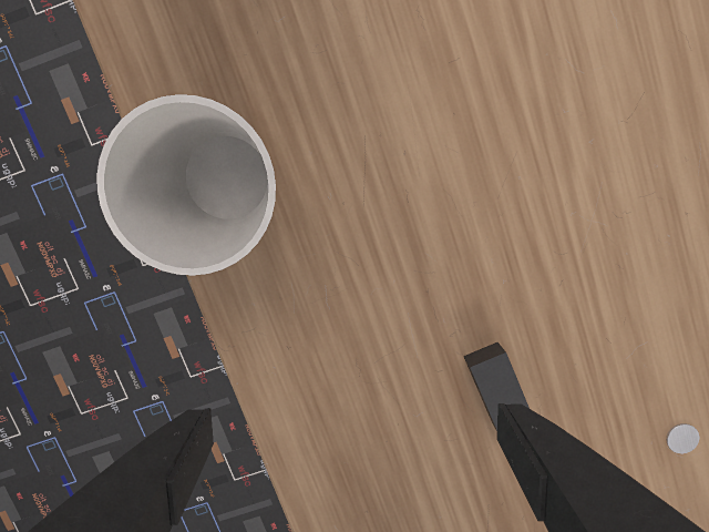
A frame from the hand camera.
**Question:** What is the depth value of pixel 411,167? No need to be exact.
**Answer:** approx. 33 centimeters

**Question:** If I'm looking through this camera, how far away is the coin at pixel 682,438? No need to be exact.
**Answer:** approx. 36 centimeters

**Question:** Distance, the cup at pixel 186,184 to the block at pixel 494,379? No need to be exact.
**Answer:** approx. 21 centimeters

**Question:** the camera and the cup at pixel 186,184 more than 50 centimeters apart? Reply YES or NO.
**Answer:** NO

